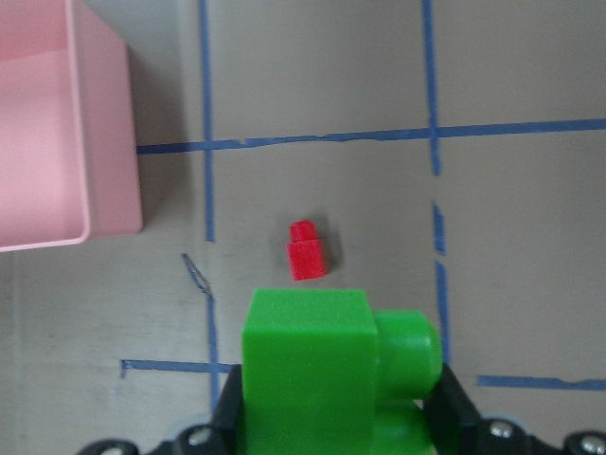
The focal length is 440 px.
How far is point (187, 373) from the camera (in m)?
0.479
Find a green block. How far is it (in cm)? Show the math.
Location: (335, 370)
Endpoints: (242, 372), (440, 372)
Apparent size = 440 − 242 = 198 px
Physical size ≈ 6.1 cm
Depth = focal length × physical size / apparent size = 440 × 6.1 / 198 = 13.6 cm
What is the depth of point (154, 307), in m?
0.487
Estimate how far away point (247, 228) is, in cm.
46.7
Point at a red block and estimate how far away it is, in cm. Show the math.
Location: (306, 256)
Endpoints: (299, 221), (309, 278)
Apparent size = √((309 − 299)² + (278 − 221)²) = 58 px
Physical size ≈ 5.6 cm
Depth = focal length × physical size / apparent size = 440 × 5.6 / 58 = 42.5 cm
